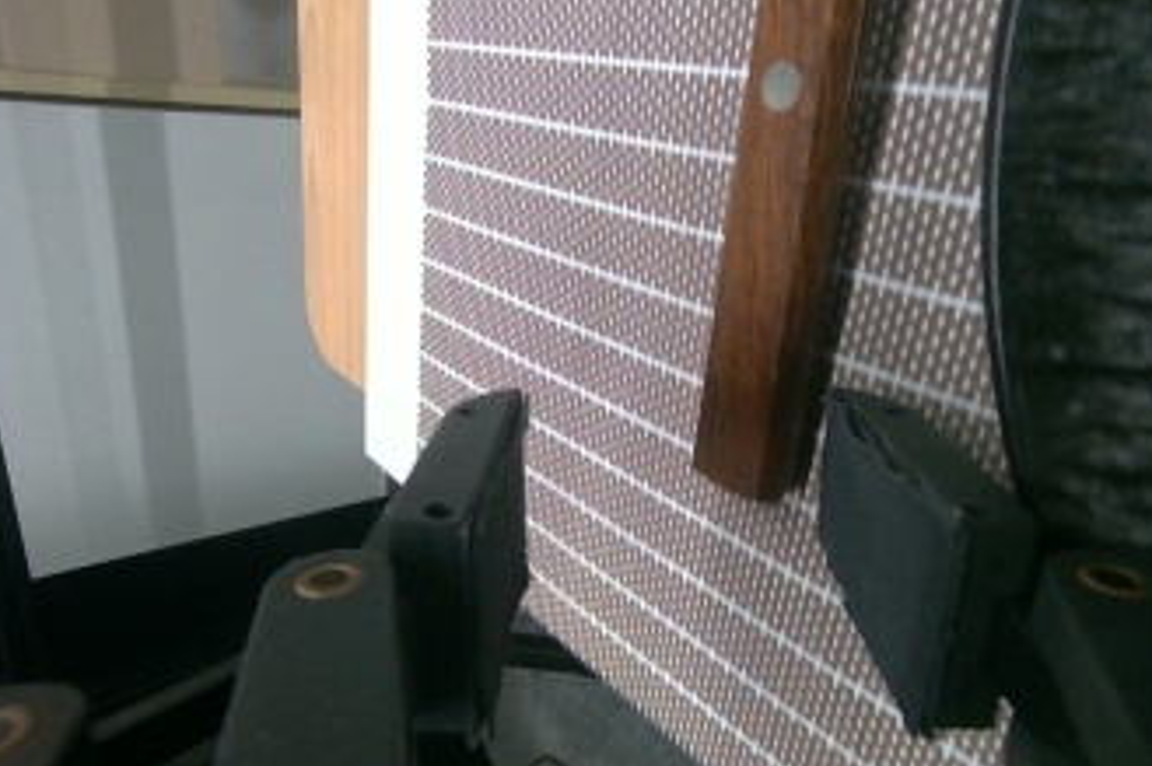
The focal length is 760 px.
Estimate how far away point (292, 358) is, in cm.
122.4
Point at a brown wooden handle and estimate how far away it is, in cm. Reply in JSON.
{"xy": [803, 68], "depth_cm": 9.7}
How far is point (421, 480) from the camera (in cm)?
8.1
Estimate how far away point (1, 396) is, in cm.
100.4
